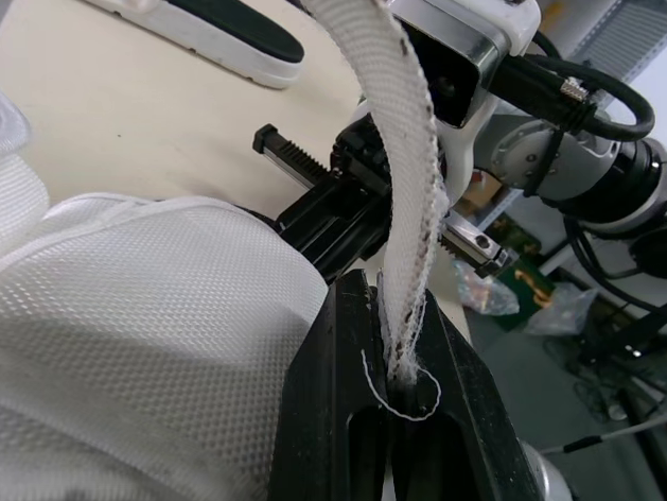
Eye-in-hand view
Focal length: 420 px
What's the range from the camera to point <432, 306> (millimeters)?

72

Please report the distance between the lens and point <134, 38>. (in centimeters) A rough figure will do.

27

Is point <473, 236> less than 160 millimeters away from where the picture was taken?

no

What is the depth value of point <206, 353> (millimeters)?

79

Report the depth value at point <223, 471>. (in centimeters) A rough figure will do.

6

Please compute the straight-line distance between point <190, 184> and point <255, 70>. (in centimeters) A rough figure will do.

15

